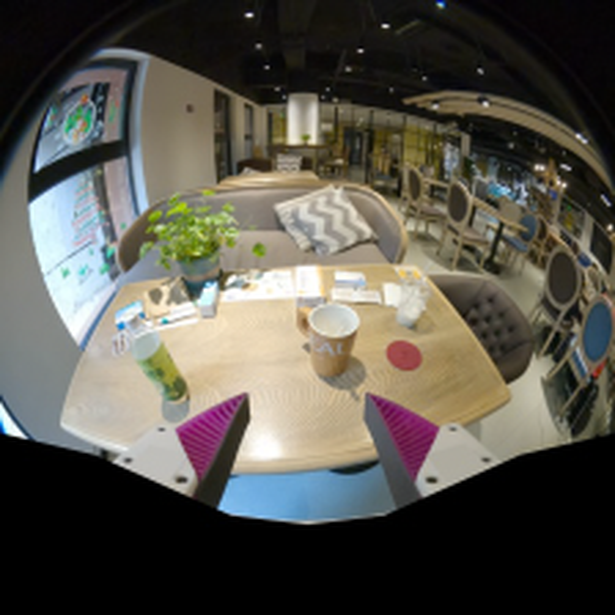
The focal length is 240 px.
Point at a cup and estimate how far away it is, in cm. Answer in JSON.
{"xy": [341, 325], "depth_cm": 46.6}
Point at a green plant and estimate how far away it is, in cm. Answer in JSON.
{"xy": [188, 234], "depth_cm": 58.6}
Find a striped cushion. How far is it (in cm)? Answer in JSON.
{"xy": [330, 223], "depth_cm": 135.7}
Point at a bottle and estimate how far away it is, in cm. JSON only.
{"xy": [149, 350], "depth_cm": 31.8}
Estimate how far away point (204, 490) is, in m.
0.061
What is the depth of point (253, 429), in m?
0.378
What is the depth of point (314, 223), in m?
1.357
